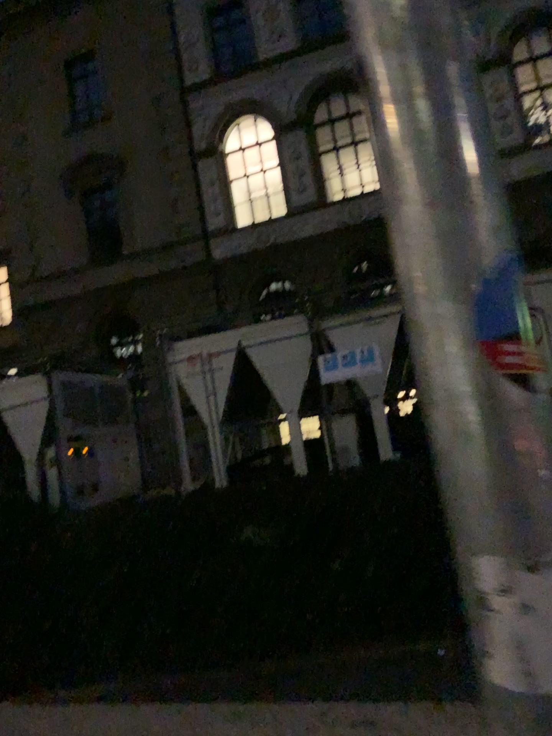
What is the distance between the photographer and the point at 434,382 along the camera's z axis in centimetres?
38

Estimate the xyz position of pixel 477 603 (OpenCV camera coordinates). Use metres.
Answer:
(0.12, 0.14, 0.36)

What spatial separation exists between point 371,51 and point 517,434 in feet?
0.86

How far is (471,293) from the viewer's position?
14.1 inches

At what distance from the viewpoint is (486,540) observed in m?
0.35

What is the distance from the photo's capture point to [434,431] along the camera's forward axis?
385 mm

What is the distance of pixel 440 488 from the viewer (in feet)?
1.28

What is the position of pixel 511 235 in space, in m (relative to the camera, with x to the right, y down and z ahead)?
(0.14, -0.08, 0.37)

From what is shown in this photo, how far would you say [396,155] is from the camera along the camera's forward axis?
1.26ft

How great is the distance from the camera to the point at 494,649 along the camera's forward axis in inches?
13.9

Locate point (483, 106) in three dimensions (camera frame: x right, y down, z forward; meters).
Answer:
(0.13, -0.16, 0.38)

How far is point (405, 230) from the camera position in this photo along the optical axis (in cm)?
38

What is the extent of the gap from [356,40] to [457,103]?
0.10 m

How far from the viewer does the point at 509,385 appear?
1.15 ft
